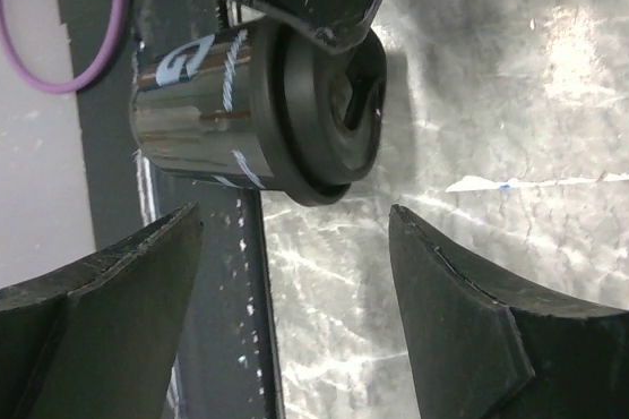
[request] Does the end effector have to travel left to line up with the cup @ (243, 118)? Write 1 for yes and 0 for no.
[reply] 1
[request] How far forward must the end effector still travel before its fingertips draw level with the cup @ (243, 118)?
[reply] approximately 33 mm
